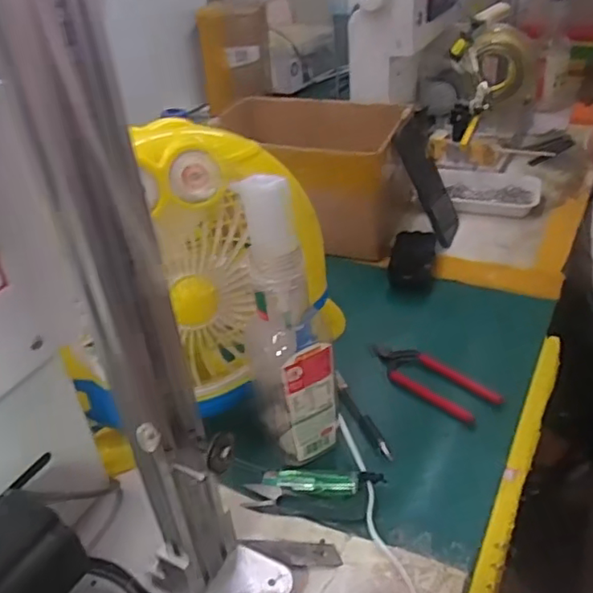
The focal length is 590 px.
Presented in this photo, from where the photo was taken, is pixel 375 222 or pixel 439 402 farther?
pixel 375 222

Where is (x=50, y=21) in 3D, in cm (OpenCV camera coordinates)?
(-8.4, -9.4, 20.3)

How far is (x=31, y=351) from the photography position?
339 millimetres

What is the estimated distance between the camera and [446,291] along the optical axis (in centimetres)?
70.2

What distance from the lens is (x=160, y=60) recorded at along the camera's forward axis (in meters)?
1.27

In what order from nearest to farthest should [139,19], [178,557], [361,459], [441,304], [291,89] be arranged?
[178,557], [361,459], [441,304], [139,19], [291,89]

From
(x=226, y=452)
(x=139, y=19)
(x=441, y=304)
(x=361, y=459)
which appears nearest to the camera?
(x=226, y=452)

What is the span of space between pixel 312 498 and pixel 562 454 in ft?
2.59

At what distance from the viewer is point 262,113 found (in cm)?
87.3

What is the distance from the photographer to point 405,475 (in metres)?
0.47

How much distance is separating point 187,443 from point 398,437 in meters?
0.23

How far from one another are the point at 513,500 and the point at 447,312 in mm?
279

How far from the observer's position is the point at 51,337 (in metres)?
0.35

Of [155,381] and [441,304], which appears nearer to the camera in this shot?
[155,381]

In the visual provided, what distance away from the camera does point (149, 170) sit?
0.41 meters

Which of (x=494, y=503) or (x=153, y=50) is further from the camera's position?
(x=153, y=50)

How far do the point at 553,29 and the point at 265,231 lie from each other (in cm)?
99.2

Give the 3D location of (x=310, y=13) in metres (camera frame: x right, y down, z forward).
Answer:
(0.037, -0.738, 1.546)

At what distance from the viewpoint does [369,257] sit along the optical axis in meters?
0.74

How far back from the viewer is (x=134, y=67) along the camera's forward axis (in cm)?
123.5

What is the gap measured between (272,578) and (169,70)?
3.784 ft

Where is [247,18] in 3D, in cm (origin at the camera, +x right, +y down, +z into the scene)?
(-9.8, -56.3, 119.9)

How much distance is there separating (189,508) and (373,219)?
0.46 metres
